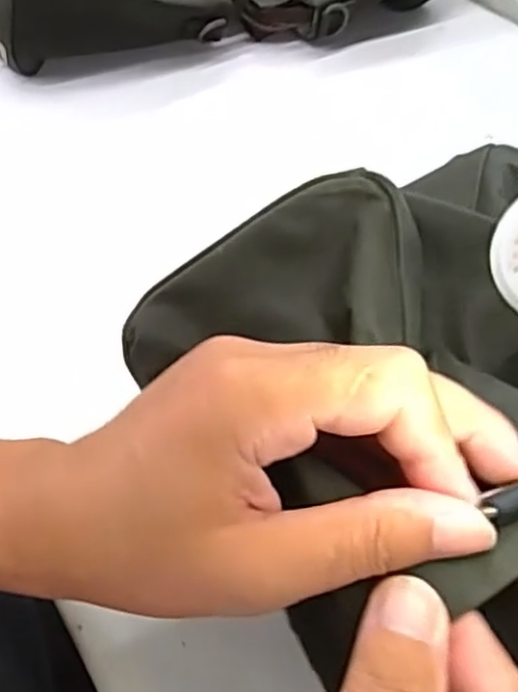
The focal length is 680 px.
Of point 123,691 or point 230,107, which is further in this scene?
point 230,107

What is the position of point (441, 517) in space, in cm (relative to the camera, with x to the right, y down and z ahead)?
(4.7, 4.6, 19.6)

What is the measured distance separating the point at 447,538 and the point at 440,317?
108 millimetres

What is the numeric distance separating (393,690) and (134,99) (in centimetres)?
50.2

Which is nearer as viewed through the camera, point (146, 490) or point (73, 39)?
point (146, 490)

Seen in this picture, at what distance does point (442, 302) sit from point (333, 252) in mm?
52

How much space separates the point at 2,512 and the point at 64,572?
3.1 cm

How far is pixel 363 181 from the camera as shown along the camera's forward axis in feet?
0.809

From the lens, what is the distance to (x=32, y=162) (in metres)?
0.550

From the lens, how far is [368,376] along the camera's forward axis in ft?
0.612

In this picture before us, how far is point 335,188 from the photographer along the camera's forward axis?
0.246m

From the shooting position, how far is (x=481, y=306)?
27.7cm

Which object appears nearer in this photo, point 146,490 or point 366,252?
point 146,490

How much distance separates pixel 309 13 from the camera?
594 millimetres

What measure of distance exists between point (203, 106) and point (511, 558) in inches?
18.62

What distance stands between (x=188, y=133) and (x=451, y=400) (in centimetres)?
43.1

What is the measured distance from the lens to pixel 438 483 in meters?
0.200

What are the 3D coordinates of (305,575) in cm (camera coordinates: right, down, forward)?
(1.1, 6.3, 19.1)

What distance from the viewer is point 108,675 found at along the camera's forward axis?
292 millimetres

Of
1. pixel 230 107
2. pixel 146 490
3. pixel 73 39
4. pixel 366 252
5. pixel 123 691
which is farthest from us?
pixel 230 107

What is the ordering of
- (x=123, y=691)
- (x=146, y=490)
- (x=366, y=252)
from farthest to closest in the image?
1. (x=123, y=691)
2. (x=366, y=252)
3. (x=146, y=490)

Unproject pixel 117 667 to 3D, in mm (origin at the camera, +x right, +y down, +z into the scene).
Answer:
(-64, 143, 294)

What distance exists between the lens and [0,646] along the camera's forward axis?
14.37 inches
